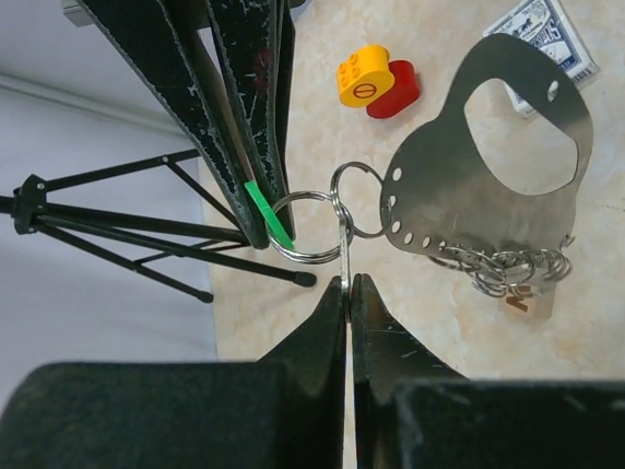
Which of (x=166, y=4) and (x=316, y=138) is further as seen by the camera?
(x=316, y=138)

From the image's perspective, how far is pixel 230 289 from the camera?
2.484 ft

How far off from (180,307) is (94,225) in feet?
0.939

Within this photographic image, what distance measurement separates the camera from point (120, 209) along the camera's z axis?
32.28 inches

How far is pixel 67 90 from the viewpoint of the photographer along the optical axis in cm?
83.1

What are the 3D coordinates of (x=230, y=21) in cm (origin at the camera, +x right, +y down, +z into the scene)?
(-1.9, -4.9, 10.9)

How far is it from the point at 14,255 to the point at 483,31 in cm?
66.8

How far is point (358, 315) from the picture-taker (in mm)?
109

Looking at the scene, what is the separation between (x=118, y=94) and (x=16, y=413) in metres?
0.923

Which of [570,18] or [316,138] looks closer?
[570,18]

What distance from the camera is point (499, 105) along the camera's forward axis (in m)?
0.408

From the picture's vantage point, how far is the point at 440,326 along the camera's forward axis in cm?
43.1

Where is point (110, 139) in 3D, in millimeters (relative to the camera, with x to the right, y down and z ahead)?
(-359, -171, 873)

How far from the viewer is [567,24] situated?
1.140ft

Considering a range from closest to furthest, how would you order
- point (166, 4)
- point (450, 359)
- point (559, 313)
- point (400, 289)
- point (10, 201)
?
point (166, 4) → point (559, 313) → point (450, 359) → point (400, 289) → point (10, 201)

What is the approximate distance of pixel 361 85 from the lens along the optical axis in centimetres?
45.9

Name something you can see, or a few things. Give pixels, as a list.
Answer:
- keyring [494,160]

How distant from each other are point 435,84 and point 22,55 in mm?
652
